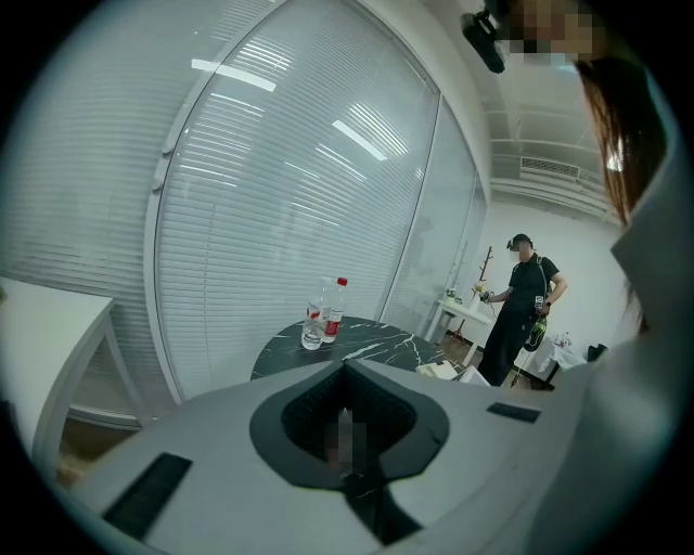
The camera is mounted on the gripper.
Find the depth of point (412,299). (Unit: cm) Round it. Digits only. 125
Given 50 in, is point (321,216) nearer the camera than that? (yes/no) yes
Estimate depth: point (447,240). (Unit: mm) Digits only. 1337
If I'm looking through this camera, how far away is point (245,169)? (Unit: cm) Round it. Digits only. 39
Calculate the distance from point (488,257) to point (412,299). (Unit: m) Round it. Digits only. 2.05
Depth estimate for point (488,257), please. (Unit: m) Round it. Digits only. 2.16
